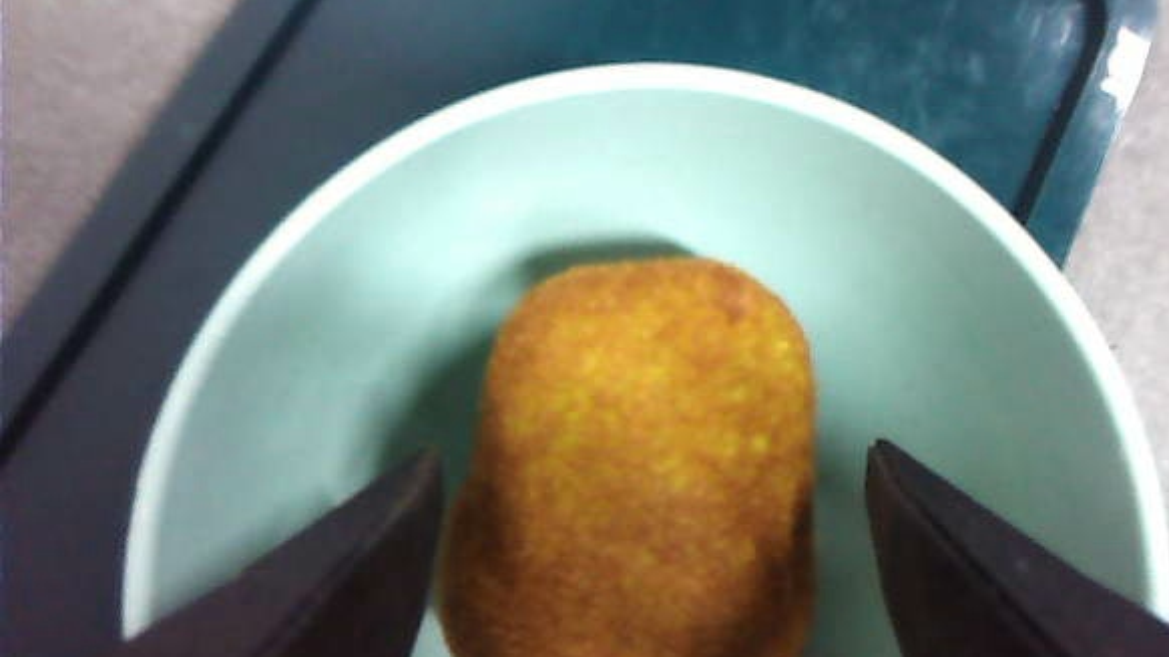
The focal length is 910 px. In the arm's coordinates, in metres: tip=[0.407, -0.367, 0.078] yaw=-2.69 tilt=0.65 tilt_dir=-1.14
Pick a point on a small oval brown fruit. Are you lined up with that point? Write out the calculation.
Small oval brown fruit: at (631, 493)
Where the gripper would land if lowered straight down: (665, 471)
Error right in the picture ~ -0.005 m
Error up in the picture ~ -0.003 m
Picture right, in the arm's axes = (cos(yaw), sin(yaw)) = (cos(-2.69), sin(-2.69)) = (-0.900, -0.436)
Picture up, in the arm's axes = (-sin(yaw), cos(yaw)) = (0.436, -0.900)
Move = error right * picture right + error up * picture up = -0.005 * (-0.900, -0.436) + (-0.003) * (0.436, -0.900) = (0.003, 0.005) m
New position = tip + move = (0.407, -0.367) + (0.003, 0.005) = (0.410, -0.362) m
Length of the move = sqrt(0.003**2 + 0.005**2) = 0.006 m
Lined up (within 0.02 m)? 0.006 < 0.02, so yes
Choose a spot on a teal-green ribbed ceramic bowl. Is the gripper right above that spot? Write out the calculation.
Teal-green ribbed ceramic bowl: at (963, 294)
Where the gripper would land if lowered straight down: (665, 471)
Error right in the picture ~ 0.041 m
Error up in the picture ~ 0.023 m
Picture right, in the arm's axes = (cos(yaw), sin(yaw)) = (cos(-2.69), sin(-2.69)) = (-0.900, -0.436)
Picture up, in the arm's axes = (-sin(yaw), cos(yaw)) = (0.436, -0.900)
Move = error right * picture right + error up * picture up = 0.041 * (-0.900, -0.436) + 0.023 * (0.436, -0.900) = (-0.027, -0.039) m
New position = tip + move = (0.407, -0.367) + (-0.027, -0.039) = (0.380, -0.406) m
Length of the move = sqrt((-0.027)**2 + (-0.039)**2) = 0.047 m
Lined up (within 0.02 m)? 0.047 >= 0.02, so no
